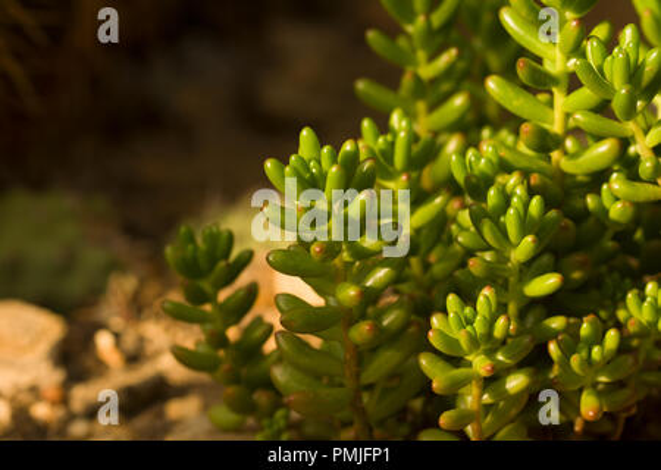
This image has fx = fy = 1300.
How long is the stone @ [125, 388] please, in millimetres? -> 28
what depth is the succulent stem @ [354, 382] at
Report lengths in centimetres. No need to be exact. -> 30
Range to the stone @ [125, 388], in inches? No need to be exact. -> 15
